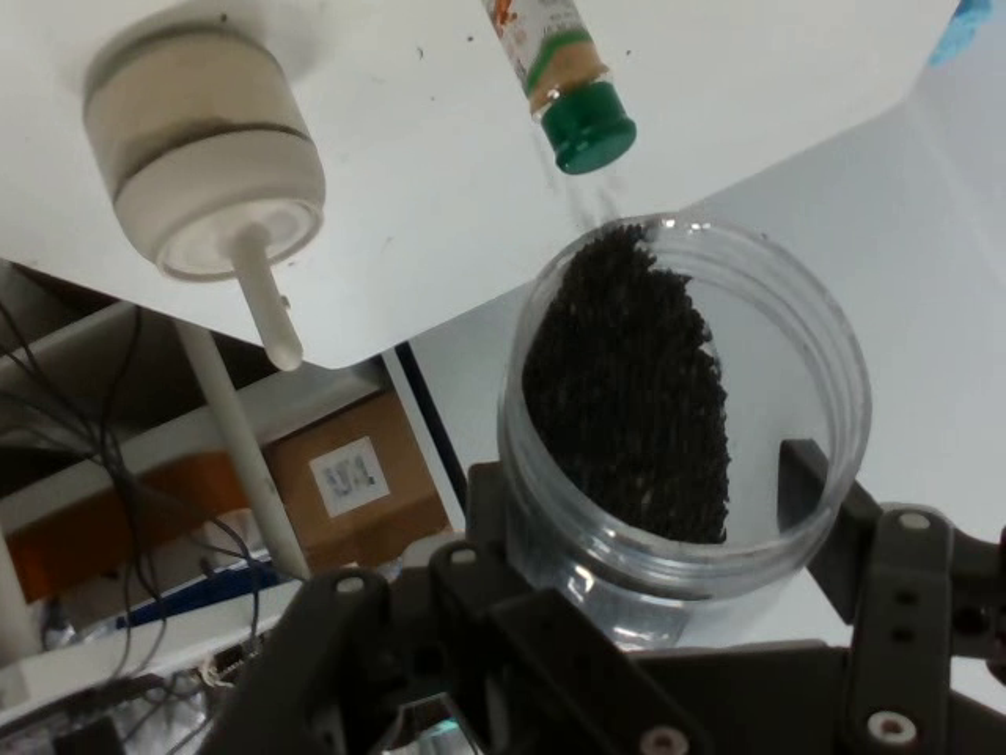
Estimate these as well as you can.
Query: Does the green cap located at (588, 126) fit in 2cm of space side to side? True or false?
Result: false
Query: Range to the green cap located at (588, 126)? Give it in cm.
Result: ~38.3cm
